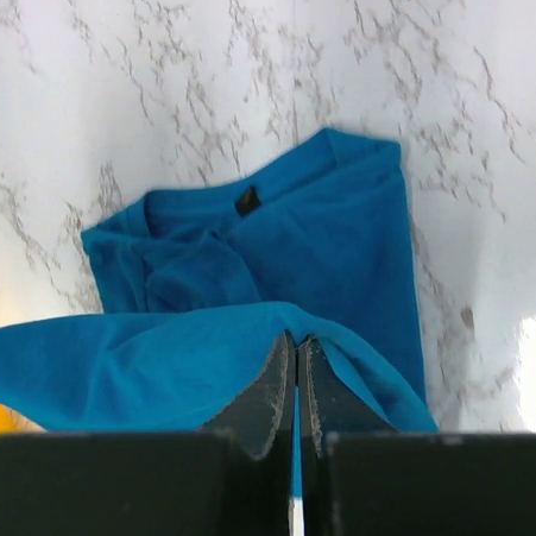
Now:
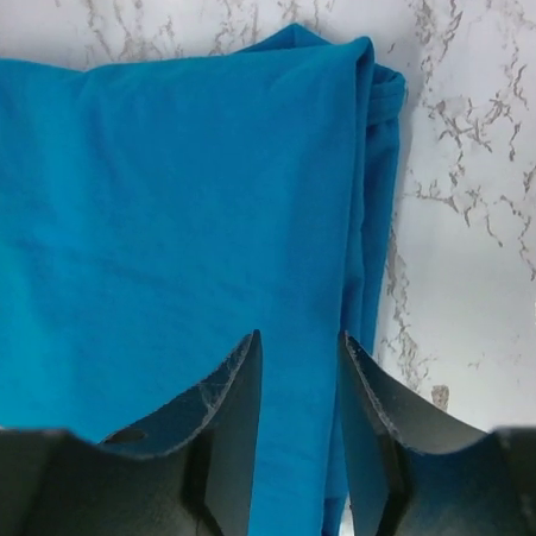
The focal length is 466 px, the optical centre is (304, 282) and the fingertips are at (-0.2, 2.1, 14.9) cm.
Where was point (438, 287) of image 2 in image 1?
[447, 242]
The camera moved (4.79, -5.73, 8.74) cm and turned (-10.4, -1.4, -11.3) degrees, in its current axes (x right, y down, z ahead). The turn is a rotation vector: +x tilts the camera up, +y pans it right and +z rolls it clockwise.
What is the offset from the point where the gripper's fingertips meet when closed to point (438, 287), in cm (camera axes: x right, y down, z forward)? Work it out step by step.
Same point in image 1: (447, 242)
Lens distortion: small
Without the rotation = (447, 242) rotated by (10.4, 1.4, 11.3) degrees = (477, 186)
Parallax in y = 186 - 287 = -101 px
Pixels from centre = 186 - 282 = -96 px
Depth = (focal length * move down - pixels from centre * move ahead) / parallax = (466 * (-5.73) - (-96) * 8.74) / (-101) = (-2670.18 - (-839.04)) / (-101) = -1831.14 / (-101) = 18.1 cm
Right of the camera = (x - centre x) * depth / focal length = (438 - 304) * 18.1 / 466 = 5.2 cm
Down from the camera = (y - centre y) * depth / focal length = (287 - 282) * 18.1 / 466 = 0.2 cm
Offset = (right, down, depth) - fingertips = (5.2, 0.2, 18.1) - (-0.2, 2.1, 14.9) = (5.4, -1.9, 3.2) cm
Between the fingers? no
